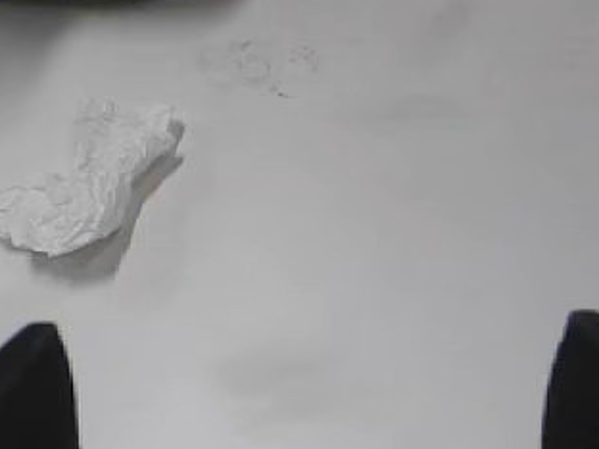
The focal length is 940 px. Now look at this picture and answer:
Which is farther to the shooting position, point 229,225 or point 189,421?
point 229,225

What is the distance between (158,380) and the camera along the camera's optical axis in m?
0.363

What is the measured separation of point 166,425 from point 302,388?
0.052 meters

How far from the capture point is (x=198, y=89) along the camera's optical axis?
46.4 centimetres

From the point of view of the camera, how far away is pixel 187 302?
1.261 ft

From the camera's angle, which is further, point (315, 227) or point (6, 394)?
point (315, 227)

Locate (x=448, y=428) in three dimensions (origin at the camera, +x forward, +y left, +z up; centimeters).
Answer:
(34.1, -5.4, -7.4)

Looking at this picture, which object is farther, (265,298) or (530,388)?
(265,298)

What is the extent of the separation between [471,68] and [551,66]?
3.9 cm

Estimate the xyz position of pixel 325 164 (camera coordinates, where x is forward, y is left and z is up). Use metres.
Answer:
(0.426, -0.012, 0.028)

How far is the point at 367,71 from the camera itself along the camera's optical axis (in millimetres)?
462

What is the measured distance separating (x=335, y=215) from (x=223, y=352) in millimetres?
80

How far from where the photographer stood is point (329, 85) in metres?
0.459

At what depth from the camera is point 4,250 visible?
0.410 metres

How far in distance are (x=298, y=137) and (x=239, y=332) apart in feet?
0.356

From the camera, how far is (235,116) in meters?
0.451

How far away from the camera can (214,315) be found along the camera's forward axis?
1.244ft

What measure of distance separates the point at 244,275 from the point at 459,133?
122 millimetres

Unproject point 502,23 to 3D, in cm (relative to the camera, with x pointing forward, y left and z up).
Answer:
(47.6, -10.3, 10.2)

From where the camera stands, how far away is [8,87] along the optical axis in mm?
476

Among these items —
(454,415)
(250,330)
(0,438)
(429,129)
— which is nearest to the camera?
(0,438)

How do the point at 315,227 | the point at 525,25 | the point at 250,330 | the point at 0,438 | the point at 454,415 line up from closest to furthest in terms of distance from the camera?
the point at 0,438 → the point at 454,415 → the point at 250,330 → the point at 315,227 → the point at 525,25

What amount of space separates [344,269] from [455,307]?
0.159 feet
